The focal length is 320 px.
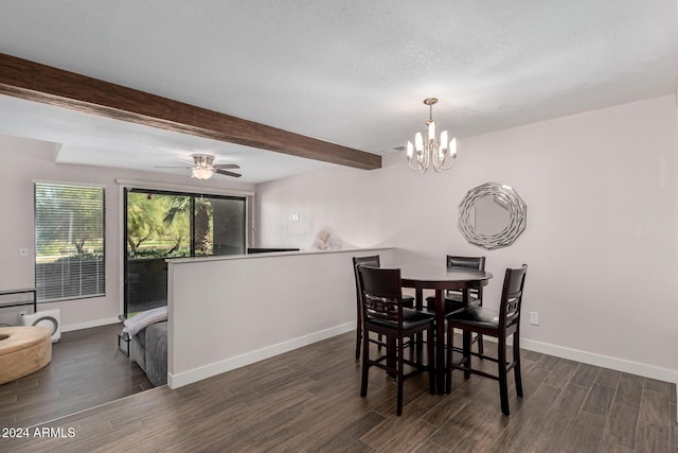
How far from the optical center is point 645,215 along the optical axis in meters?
2.82

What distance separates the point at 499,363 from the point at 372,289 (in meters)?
1.01

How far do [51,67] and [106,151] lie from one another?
2.40 m

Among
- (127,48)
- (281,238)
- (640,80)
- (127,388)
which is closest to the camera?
(127,48)

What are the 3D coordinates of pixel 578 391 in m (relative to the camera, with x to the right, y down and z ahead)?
(1.90, 1.31, 2.54)

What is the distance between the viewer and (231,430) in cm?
209

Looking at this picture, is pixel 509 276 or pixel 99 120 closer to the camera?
pixel 509 276

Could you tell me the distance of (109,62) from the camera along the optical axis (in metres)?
2.14

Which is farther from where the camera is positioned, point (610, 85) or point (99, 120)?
point (99, 120)

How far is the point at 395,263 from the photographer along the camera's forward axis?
15.1 feet

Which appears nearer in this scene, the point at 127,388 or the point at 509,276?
the point at 509,276

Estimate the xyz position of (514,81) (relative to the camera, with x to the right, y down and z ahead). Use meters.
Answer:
(1.34, -1.11, 2.45)

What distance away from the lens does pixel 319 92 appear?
2.66 meters

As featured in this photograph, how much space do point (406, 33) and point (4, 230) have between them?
18.8 ft

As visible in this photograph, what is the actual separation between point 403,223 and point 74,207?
16.5 feet

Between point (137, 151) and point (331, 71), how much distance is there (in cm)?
336

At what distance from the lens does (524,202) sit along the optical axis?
3.47 metres

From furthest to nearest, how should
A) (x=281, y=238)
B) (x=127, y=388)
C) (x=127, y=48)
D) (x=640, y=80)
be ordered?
(x=281, y=238) > (x=127, y=388) > (x=640, y=80) > (x=127, y=48)

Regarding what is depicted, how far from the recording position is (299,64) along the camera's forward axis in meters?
2.21

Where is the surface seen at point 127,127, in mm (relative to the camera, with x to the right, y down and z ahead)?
(-2229, -1039, 3383)

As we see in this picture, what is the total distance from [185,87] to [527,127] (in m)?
3.37

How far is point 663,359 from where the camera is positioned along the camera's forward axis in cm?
274

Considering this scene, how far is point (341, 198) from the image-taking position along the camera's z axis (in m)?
5.46
